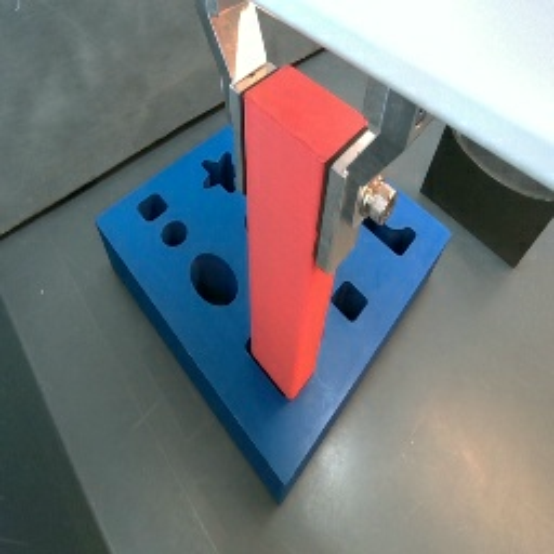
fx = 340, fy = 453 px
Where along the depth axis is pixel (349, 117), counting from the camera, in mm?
122 mm

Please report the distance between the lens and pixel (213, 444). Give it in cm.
25.9 cm

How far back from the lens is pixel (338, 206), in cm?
11.8 cm

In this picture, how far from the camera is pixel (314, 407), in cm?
22.6 cm

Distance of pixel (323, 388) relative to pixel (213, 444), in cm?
9.3 cm

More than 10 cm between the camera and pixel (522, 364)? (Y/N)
Y

